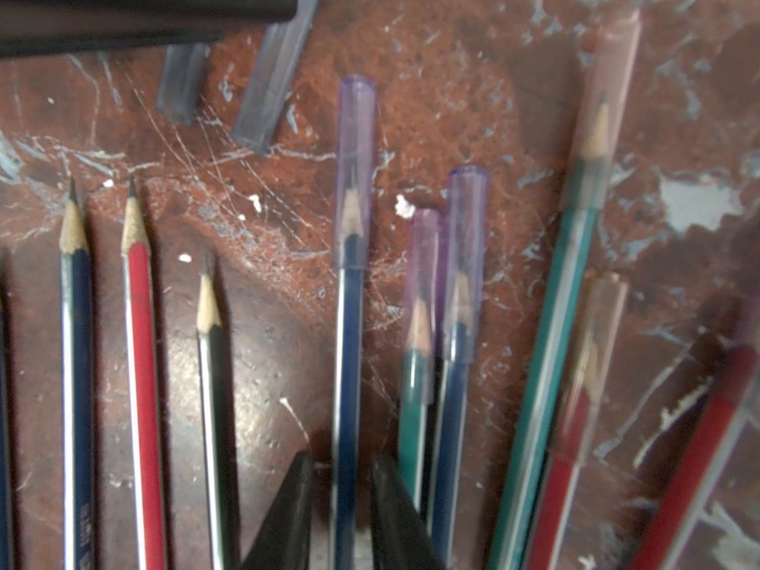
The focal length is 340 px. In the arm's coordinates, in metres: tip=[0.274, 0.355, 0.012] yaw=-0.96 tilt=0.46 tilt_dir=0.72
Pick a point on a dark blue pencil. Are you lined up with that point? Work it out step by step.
Dark blue pencil: pixel (348, 377)
Spot straight below the gripper: (341, 465)
Gap right in the picture ≈ 0.002 m
Gap up in the picture ≈ 0.024 m
Picture right, in the arm's axes = (cos(yaw), sin(yaw)) = (cos(-0.96), sin(-0.96)) = (0.574, -0.819)
Picture up, in the arm's axes = (-sin(yaw), cos(yaw)) = (0.819, 0.574)
Move = gap right * picture right + gap up * picture up = 0.002 * (0.574, -0.819) + 0.024 * (0.819, 0.574) = (0.021, 0.012) m
Goal = tip + move = (0.274, 0.355) + (0.021, 0.012) = (0.295, 0.367) m
Distance to move = sqrt(0.021^2 + 0.012^2) = 0.024 m
Lined up (within 0.02 m)? 0.024 >= 0.02, so no
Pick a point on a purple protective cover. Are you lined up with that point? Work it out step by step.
Purple protective cover: pixel (357, 145)
Spot straight below the gripper: (341, 465)
Gap right in the picture ≈ 0.005 m
Gap up in the picture ≈ 0.083 m
Picture right, in the arm's axes = (cos(yaw), sin(yaw)) = (cos(-0.96), sin(-0.96)) = (0.574, -0.819)
Picture up, in the arm's axes = (-sin(yaw), cos(yaw)) = (0.819, 0.574)
Move = gap right * picture right + gap up * picture up = 0.005 * (0.574, -0.819) + 0.083 * (0.819, 0.574) = (0.071, 0.044) m
Goal = tip + move = (0.274, 0.355) + (0.071, 0.044) = (0.345, 0.399) m
Distance to move = sqrt(0.071^2 + 0.044^2) = 0.084 m
Lined up (within 0.02 m)? 0.084 >= 0.02, so no
